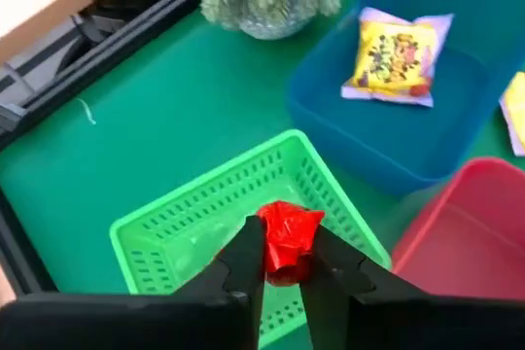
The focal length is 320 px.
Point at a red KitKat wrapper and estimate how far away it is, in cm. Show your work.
Location: (293, 223)
Opposite edges: (273, 283), (293, 204)
Size in the image = √((293 - 273)² + (283 - 204)²) = 81 px
Real size ≈ 2.3 cm
Depth = focal length · real size / size in the image = 320 · 2.3 / 81 = 9.1 cm
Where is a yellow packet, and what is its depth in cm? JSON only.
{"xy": [524, 97], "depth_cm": 26.3}
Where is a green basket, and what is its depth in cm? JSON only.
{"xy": [170, 236], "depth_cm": 25.8}
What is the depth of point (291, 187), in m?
0.266
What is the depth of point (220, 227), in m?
0.262
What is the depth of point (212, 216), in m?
0.262
